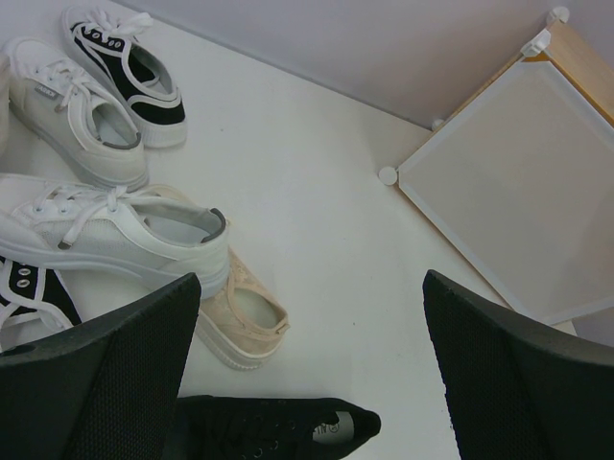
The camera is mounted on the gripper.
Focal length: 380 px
### Looking at this photo directly, which side of the picture is the white sneaker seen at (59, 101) on, right or left?
A. left
B. right
A. left

### Which side of the black shoe seen at (214, 428) do I nudge, right or left, so it ends up farther from the middle of the image?
A. left
B. right
B. right

### Would a sideways shift to the camera's right take the gripper toward or away from the beige shoe seen at (242, 325)?
A. toward
B. away from
B. away from

### Placing cropped thumbnails of the black shoe seen at (214, 428) and the white sneaker side by side in their original left-to-right order, which would be at the left end, the black shoe seen at (214, 428) or the white sneaker?
A. the black shoe
B. the white sneaker
B. the white sneaker

